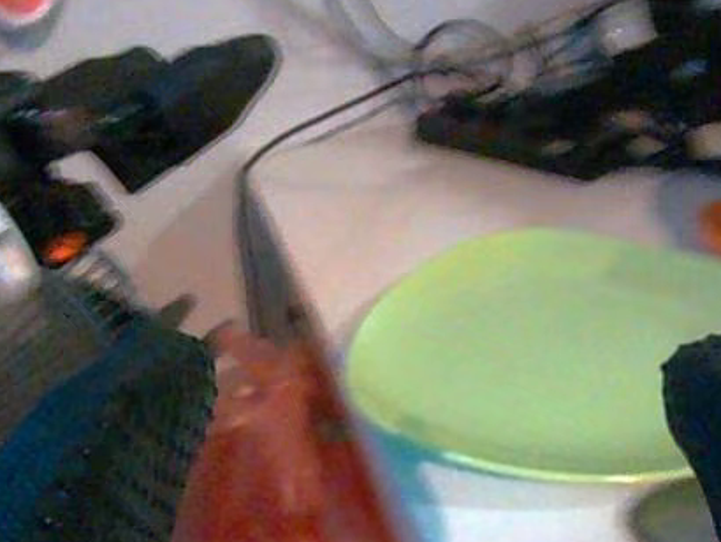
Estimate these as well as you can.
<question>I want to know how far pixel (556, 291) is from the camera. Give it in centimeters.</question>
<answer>40.4cm.</answer>
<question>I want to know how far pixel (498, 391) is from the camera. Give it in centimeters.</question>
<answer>32.6cm.</answer>
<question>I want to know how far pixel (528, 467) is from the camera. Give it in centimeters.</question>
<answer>26.8cm.</answer>
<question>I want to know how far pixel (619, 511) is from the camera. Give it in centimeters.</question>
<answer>24.8cm.</answer>
